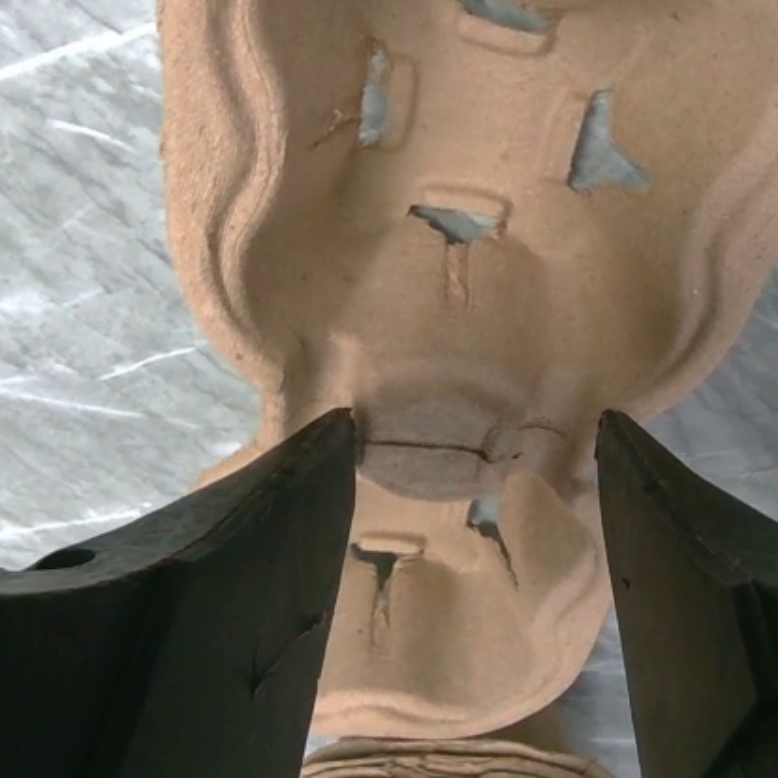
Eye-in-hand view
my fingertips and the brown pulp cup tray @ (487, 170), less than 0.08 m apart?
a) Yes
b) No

a)

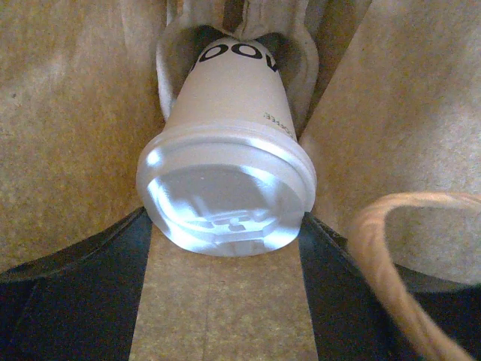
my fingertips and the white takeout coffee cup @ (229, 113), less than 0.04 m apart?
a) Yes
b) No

b)

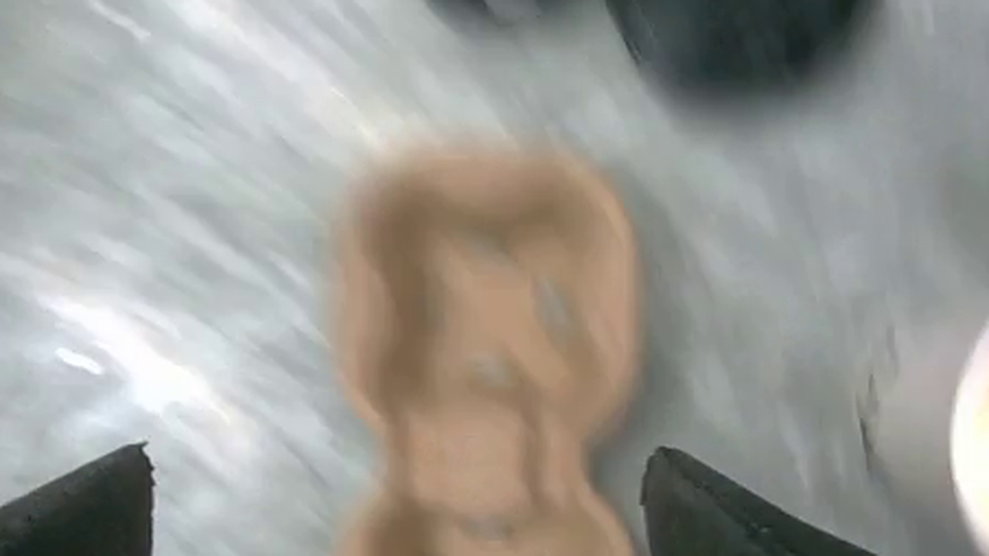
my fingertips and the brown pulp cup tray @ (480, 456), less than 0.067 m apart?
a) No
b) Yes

a)

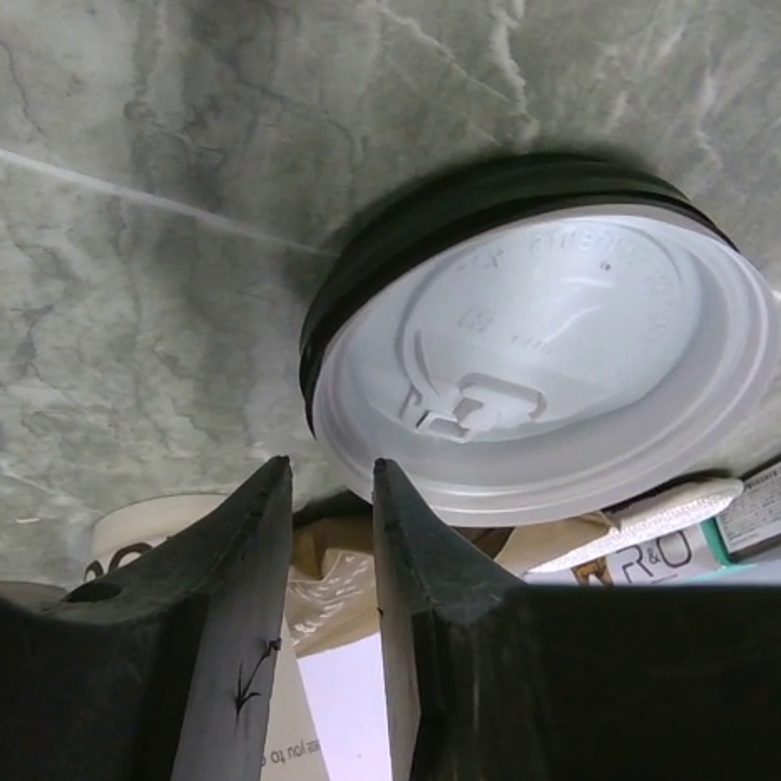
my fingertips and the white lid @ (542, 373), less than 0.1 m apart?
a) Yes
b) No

a)

